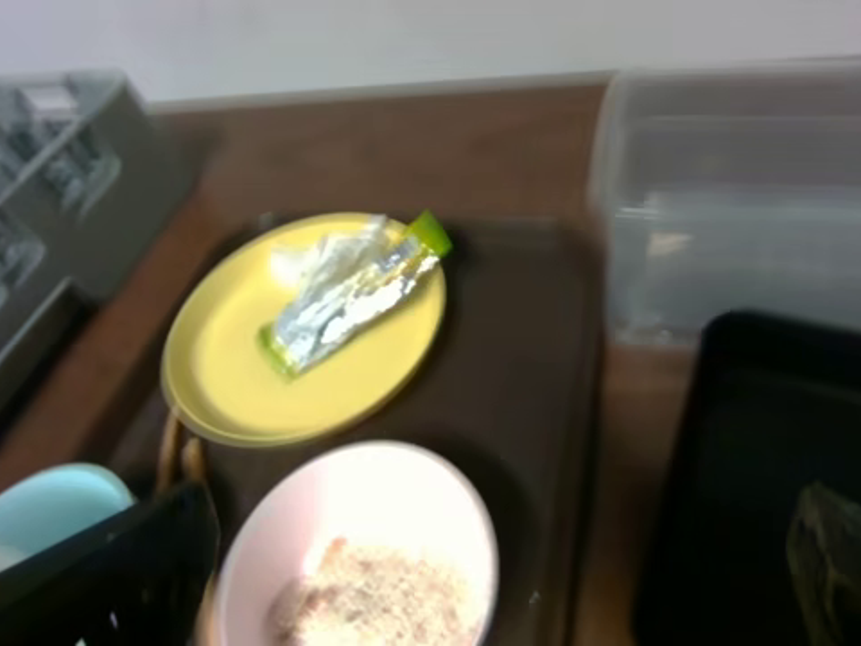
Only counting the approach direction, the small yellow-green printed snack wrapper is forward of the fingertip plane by 0.265 meters.
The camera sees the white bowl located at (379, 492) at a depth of 0.285 meters.
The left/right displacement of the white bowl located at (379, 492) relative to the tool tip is 0.058 meters left.
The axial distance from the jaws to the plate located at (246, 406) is 0.230 meters.
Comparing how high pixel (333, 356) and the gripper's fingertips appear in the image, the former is higher.
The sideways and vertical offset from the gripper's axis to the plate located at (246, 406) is 0.154 meters left and 0.125 meters down.
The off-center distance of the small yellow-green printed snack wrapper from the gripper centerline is 0.100 meters left.
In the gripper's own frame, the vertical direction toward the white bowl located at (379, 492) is down.
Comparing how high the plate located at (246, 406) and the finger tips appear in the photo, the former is higher.
